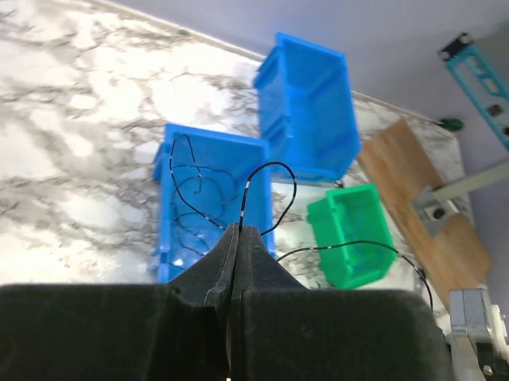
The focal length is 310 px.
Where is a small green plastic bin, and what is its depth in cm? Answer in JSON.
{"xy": [348, 214], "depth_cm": 63.3}
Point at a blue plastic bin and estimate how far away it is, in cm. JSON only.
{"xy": [308, 126], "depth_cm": 65.3}
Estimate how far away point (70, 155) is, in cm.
44.2
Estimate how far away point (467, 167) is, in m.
0.888
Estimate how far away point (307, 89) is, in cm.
67.3
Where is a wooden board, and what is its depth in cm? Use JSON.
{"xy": [453, 257], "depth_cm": 73.5}
